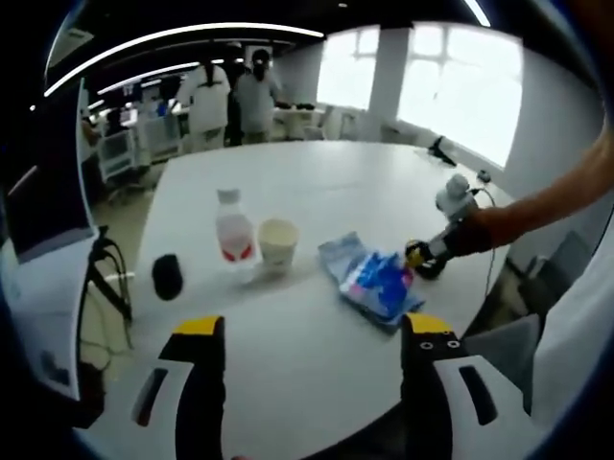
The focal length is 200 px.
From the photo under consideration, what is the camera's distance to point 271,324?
0.933ft

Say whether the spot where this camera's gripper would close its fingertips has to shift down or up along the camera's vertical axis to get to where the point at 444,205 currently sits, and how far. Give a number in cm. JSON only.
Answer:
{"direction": "up", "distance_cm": 9.3}

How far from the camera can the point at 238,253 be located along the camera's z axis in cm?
28.6

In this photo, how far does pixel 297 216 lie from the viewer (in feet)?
1.710

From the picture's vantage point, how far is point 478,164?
1737 mm

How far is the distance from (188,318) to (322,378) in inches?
8.90

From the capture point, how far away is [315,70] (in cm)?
387.7

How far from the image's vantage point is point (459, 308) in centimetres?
32.3

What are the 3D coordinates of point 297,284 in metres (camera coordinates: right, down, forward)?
(-0.027, 0.097, 0.353)

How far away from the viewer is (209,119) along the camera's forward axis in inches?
58.03

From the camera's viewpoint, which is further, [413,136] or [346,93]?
[346,93]

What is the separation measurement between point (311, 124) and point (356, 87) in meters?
1.195

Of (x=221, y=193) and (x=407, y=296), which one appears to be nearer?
(x=221, y=193)

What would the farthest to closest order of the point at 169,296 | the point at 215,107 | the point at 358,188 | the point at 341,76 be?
the point at 341,76 → the point at 215,107 → the point at 358,188 → the point at 169,296

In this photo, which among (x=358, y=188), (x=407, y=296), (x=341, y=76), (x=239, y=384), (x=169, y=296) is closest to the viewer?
(x=239, y=384)

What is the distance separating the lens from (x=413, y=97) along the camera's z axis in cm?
227.7

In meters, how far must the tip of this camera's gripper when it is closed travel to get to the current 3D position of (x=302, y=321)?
0.196

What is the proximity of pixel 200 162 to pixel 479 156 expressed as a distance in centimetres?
270.5

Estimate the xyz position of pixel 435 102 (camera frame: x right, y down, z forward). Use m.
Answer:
(1.673, -1.756, 2.014)

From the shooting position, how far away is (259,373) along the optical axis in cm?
22.0

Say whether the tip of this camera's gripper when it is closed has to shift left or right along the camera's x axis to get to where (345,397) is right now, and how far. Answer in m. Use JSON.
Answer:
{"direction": "right", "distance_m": 0.046}

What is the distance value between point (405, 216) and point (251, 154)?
0.722 m

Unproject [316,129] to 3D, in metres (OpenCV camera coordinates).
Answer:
(0.042, -1.489, 2.781)

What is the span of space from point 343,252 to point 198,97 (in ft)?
6.112

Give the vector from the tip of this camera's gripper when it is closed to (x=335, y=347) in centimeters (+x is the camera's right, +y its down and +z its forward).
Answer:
(3.5, 12.4, 14.0)

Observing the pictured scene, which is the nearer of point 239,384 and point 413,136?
point 239,384

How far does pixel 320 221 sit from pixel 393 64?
339.4cm
